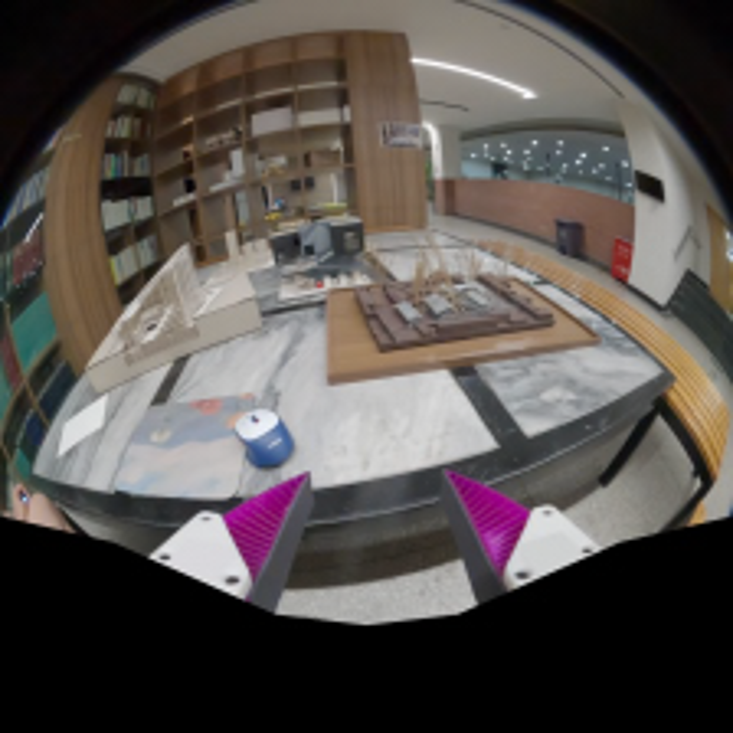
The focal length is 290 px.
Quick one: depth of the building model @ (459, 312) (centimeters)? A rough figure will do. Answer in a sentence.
From the lens, the building model @ (459, 312) is about 58 centimeters away.
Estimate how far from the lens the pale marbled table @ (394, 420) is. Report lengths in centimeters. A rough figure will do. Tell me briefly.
The pale marbled table @ (394, 420) sits 40 centimeters from the camera.
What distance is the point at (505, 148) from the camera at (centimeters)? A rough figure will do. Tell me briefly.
The point at (505, 148) sits 393 centimeters from the camera.
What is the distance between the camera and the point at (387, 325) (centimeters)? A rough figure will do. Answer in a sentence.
The distance from the camera to the point at (387, 325) is 56 centimeters.
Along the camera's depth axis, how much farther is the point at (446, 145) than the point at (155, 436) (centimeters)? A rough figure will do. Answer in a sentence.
How much farther the point at (446, 145) is than the point at (155, 436) from the camera: 468 centimeters.
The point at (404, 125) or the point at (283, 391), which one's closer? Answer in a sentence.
Of the point at (283, 391) and the point at (404, 125), the one in front from the camera's view is the point at (283, 391).
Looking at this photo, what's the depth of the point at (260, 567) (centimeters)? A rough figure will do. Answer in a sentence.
From the lens, the point at (260, 567) is about 7 centimeters away.
